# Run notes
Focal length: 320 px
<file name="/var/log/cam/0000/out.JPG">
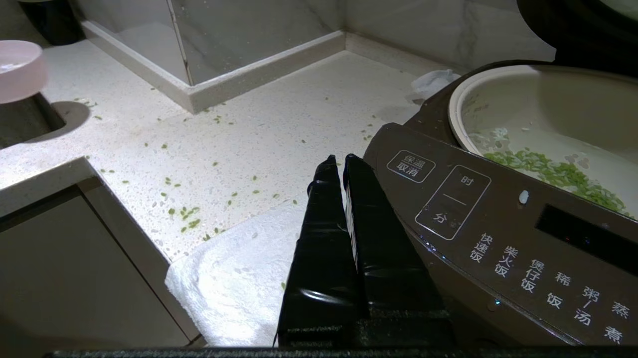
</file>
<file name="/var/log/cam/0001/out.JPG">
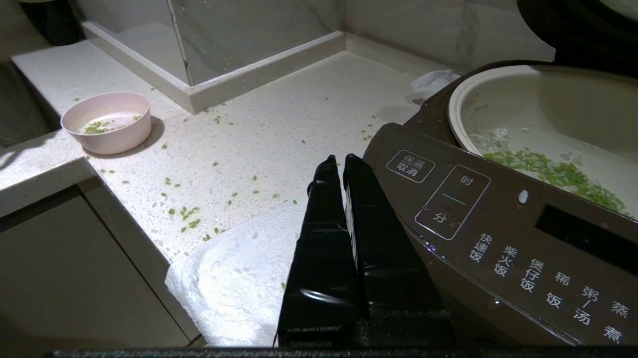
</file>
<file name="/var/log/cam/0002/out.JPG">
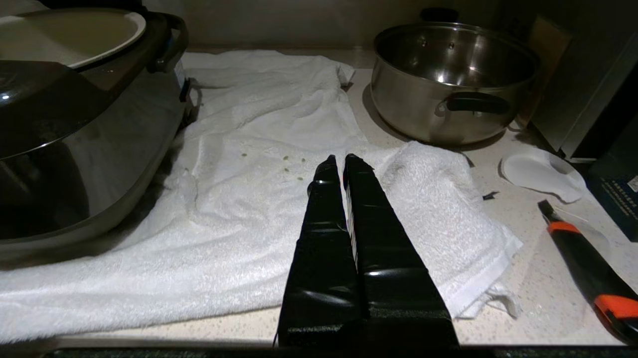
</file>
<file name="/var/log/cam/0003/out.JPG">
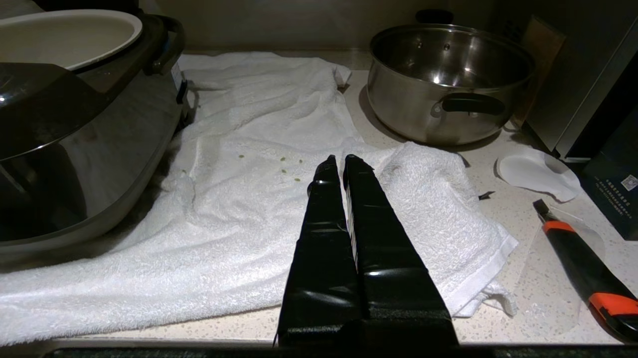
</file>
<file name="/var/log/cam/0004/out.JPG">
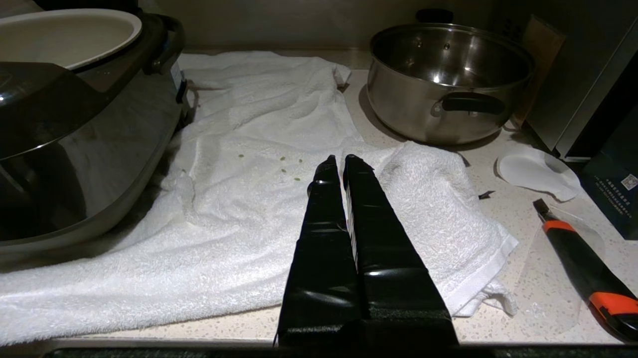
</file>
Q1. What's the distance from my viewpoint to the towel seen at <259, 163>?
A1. about 18 inches

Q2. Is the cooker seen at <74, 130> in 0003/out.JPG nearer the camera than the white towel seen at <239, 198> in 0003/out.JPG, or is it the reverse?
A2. the cooker

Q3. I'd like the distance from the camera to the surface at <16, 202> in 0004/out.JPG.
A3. about 10 inches

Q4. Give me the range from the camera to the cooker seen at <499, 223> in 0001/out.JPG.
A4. about 6 inches

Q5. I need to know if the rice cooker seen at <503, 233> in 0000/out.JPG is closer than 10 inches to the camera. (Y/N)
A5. Y

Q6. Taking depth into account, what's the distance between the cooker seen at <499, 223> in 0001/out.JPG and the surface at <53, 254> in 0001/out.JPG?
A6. about 26 inches

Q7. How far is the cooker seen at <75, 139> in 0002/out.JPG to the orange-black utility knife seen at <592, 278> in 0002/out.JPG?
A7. about 20 inches

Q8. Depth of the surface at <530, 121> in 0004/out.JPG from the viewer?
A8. about 20 inches

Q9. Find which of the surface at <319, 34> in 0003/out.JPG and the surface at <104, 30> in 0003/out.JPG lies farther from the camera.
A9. the surface at <319, 34> in 0003/out.JPG

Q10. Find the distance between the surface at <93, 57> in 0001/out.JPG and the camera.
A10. about 28 inches

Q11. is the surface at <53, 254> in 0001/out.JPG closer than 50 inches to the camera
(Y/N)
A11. Y

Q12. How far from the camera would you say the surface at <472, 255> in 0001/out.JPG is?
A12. about 6 inches

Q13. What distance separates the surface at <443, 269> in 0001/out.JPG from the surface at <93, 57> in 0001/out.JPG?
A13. about 34 inches

